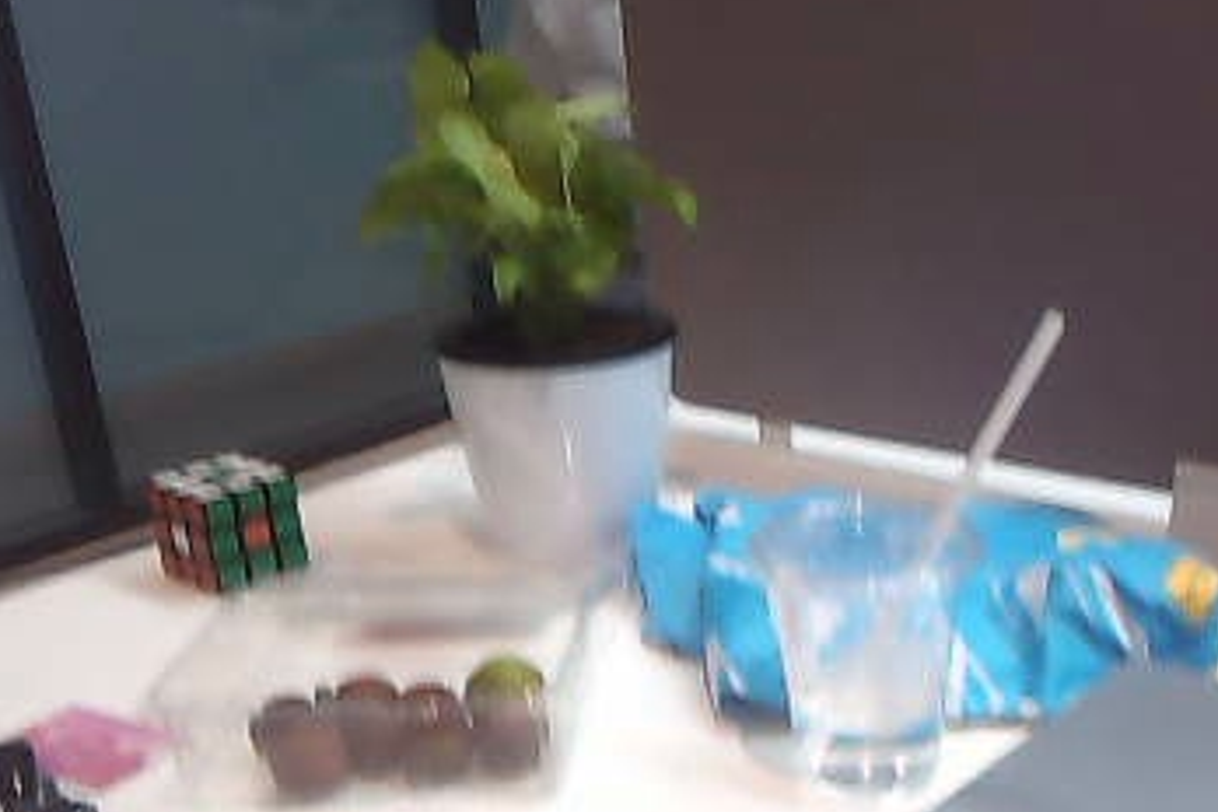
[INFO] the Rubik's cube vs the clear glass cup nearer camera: The clear glass cup.
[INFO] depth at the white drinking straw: 60.6 cm.
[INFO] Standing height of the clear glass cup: 10.8 cm.
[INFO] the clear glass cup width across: 7.0 cm.
